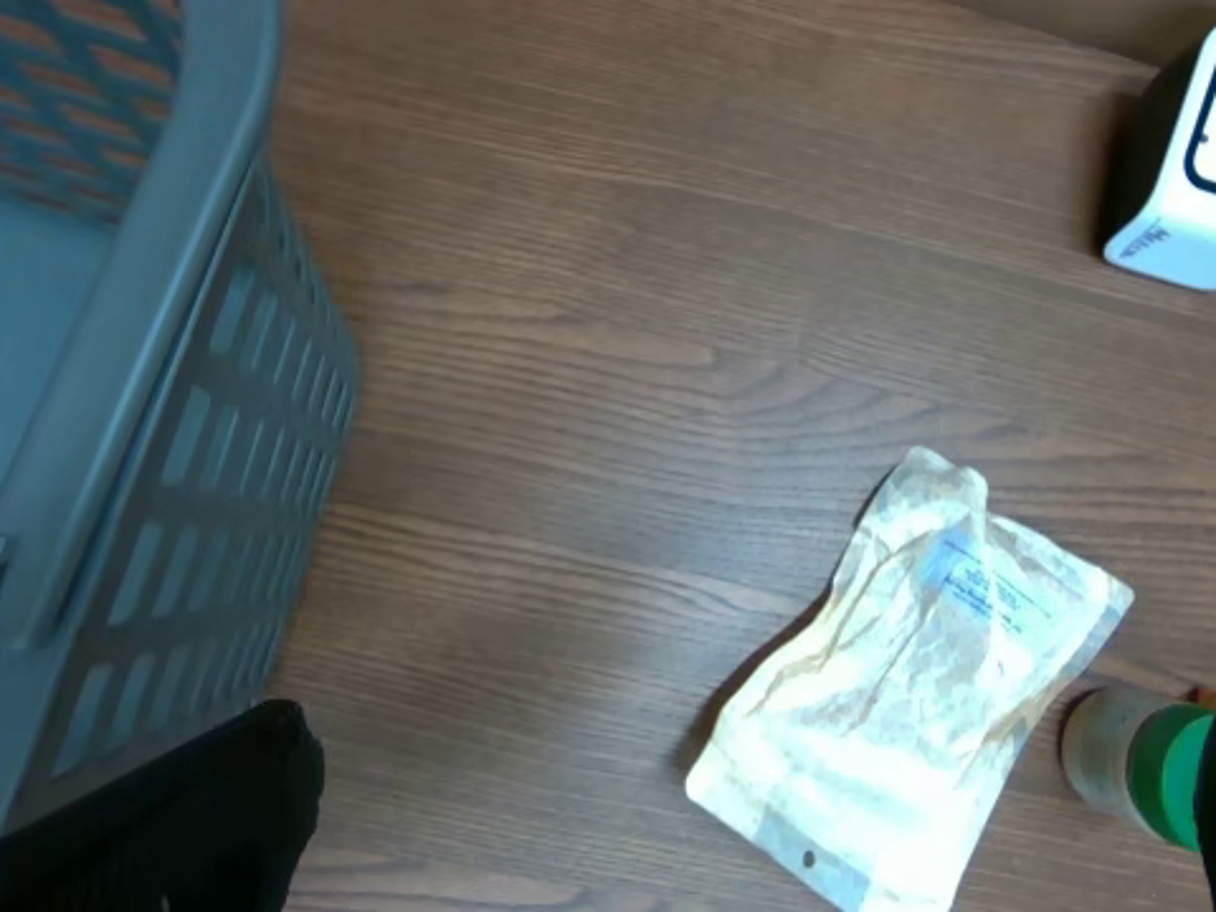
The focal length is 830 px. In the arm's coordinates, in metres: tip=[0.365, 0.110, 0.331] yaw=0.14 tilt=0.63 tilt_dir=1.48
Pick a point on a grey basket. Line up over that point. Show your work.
Grey basket: pixel (135, 355)
Spot straight below the gripper: (606, 625)
Gap right in the image ~ -0.102 m
Gap up in the image ~ 0.062 m
Image right, in the arm's axes = (cos(yaw), sin(yaw)) = (cos(0.14), sin(0.14)) = (0.990, 0.140)
Image up, in the arm's axes = (-sin(yaw), cos(yaw)) = (-0.140, 0.990)
Move = gap right * image right + gap up * image up = -0.102 * (0.990, 0.140) + 0.062 * (-0.140, 0.990) = (-0.110, 0.047) m
Target = tip + move = (0.365, 0.110) + (-0.110, 0.047) = (0.255, 0.157) m
Length of the move = sqrt((-0.110)**2 + 0.047**2) = 0.120 m
Already lined up (within 0.02 m)? 0.120 >= 0.02, so no
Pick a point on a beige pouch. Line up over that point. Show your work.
Beige pouch: pixel (877, 723)
Spot straight below the gripper: (606, 625)
Gap right in the image ~ 0.136 m
Gap up in the image ~ -0.046 m
Image right, in the arm's axes = (cos(yaw), sin(yaw)) = (cos(0.14), sin(0.14)) = (0.990, 0.140)
Image up, in the arm's axes = (-sin(yaw), cos(yaw)) = (-0.140, 0.990)
Move = gap right * image right + gap up * image up = 0.136 * (0.990, 0.140) + (-0.046) * (-0.140, 0.990) = (0.141, -0.026) m
Target = tip + move = (0.365, 0.110) + (0.141, -0.026) = (0.506, 0.084) m
Length of the move = sqrt(0.141**2 + (-0.026)**2) = 0.143 m
Already lined up (within 0.02 m)? 0.143 >= 0.02, so no
